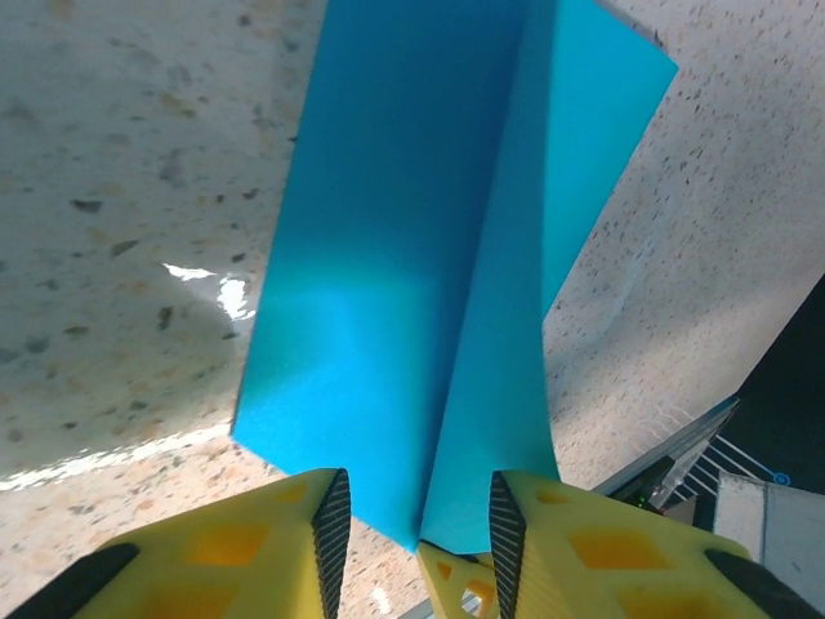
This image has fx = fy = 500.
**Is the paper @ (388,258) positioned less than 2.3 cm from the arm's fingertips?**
No.

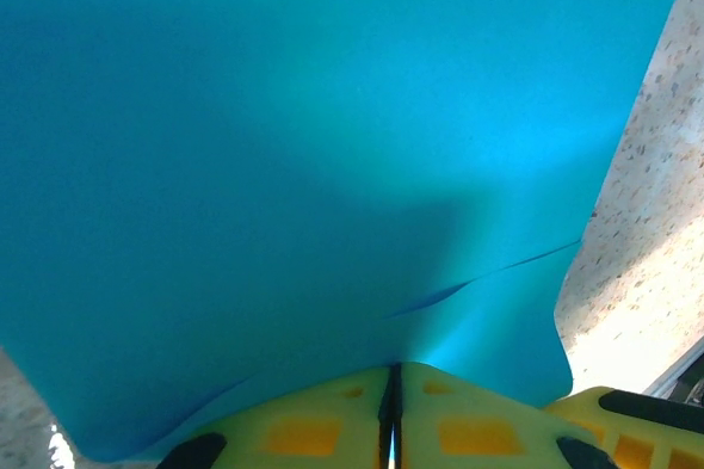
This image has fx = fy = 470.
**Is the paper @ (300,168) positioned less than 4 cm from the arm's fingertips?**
No.

